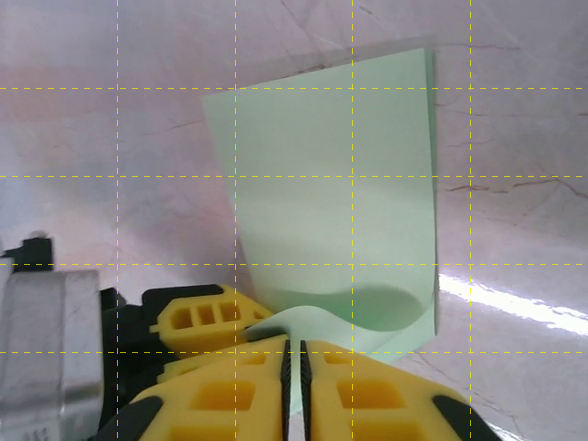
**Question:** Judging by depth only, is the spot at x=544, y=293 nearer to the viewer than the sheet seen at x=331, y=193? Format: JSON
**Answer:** {"estimate": true}

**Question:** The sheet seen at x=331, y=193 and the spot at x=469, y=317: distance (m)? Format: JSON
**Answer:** {"estimate_m": 0.068}

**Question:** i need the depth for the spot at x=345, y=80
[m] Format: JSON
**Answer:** {"estimate_m": 0.126}

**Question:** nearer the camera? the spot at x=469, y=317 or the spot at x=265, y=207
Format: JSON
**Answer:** {"estimate": "spot at x=469, y=317"}

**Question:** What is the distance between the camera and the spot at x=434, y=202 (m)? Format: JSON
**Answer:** {"estimate_m": 0.121}

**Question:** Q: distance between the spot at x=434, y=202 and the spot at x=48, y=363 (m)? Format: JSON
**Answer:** {"estimate_m": 0.124}

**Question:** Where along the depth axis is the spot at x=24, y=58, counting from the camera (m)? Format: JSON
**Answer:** {"estimate_m": 0.296}

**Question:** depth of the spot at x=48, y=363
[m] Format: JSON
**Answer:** {"estimate_m": 0.094}

